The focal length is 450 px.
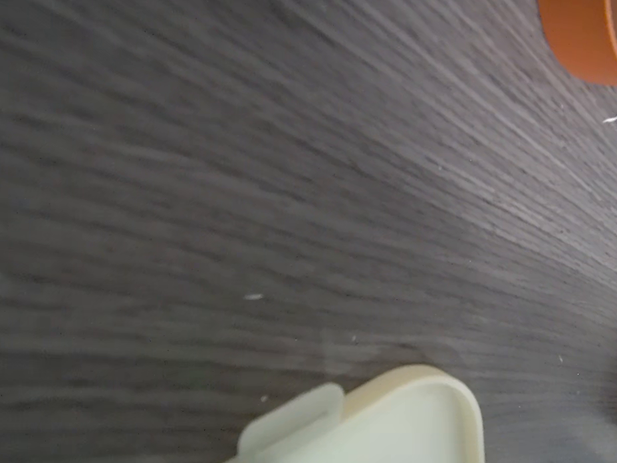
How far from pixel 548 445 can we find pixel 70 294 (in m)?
0.177

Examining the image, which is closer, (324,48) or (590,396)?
(324,48)

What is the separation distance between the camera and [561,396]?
0.523ft

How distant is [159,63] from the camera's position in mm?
69

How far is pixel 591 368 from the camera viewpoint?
0.546 ft

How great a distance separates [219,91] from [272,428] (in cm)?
6.4

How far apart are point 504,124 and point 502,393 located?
0.276ft

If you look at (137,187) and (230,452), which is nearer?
(137,187)

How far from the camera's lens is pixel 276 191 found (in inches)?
3.24

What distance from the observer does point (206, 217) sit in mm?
78

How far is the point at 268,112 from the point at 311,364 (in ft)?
0.164

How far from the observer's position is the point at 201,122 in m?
0.074

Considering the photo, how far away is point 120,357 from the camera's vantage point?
7.9 centimetres

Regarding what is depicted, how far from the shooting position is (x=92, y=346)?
0.076 m

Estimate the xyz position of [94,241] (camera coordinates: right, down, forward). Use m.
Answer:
(-0.030, 0.001, 0.072)

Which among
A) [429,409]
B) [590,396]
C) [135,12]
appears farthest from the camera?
[590,396]

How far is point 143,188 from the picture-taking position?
0.073m

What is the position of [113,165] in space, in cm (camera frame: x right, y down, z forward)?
(-2.6, -0.9, 7.1)

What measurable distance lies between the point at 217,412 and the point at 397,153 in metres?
0.059

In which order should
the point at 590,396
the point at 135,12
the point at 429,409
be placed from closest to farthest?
1. the point at 135,12
2. the point at 429,409
3. the point at 590,396

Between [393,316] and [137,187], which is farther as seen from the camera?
[393,316]

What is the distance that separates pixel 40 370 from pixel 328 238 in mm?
49

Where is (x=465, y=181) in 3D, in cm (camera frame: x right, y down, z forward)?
(3.8, -1.1, 10.3)
